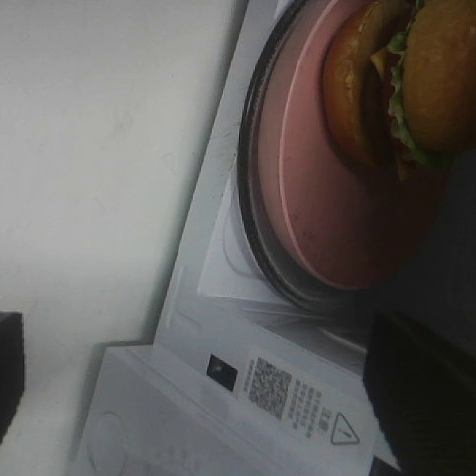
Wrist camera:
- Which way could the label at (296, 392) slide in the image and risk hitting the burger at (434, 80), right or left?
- right
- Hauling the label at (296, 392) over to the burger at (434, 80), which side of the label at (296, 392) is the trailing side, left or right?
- left
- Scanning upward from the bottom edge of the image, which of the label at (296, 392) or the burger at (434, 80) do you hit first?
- the label
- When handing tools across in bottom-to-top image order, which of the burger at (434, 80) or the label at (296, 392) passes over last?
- the burger
